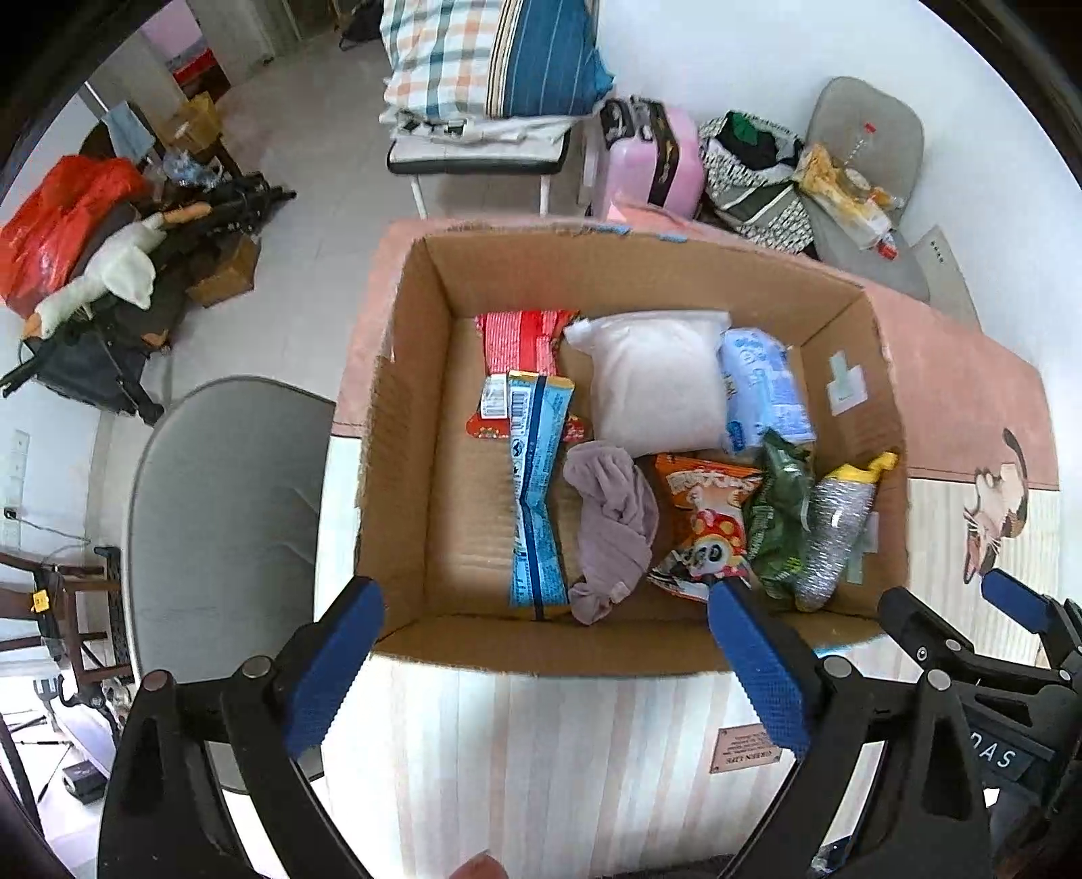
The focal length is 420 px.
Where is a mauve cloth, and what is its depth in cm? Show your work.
Pixel: (613, 521)
Endpoints: (607, 442), (617, 604)
Size in the image = sqrt((617 - 607)^2 + (604 - 442)^2) = 162 px
Physical size ≈ 10.6 cm
Depth = focal length * physical size / size in the image = 420 * 10.6 / 162 = 27.5 cm
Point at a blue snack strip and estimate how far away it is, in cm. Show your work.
Pixel: (538, 481)
Endpoints: (538, 374), (545, 607)
Size in the image = sqrt((545 - 538)^2 + (607 - 374)^2) = 233 px
Physical size ≈ 15.9 cm
Depth = focal length * physical size / size in the image = 420 * 15.9 / 233 = 28.7 cm
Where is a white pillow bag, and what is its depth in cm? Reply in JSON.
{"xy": [653, 383], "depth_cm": 26.6}
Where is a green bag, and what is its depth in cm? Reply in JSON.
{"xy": [782, 514], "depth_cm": 25.5}
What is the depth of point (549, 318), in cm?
29.5
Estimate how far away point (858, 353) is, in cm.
24.8
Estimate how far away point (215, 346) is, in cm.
113.1
